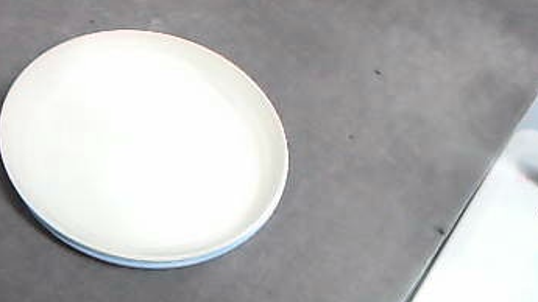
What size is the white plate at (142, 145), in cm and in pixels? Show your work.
Real size ≈ 20.4 cm
Edge pixels: (0, 148), (286, 148)
Apparent size = 286 - 0 = 286 px
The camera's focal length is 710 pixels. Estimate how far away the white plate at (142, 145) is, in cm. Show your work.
Depth = focal length * real size / apparent size = 710 * 20.4 / 286 = 50.6 cm
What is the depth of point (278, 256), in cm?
51.9
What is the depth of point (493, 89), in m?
0.652
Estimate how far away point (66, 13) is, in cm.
59.2
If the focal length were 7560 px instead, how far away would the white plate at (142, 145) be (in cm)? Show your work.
Depth = focal length * real size / apparent size = 7560 * 20.4 / 286 = 539.2 cm
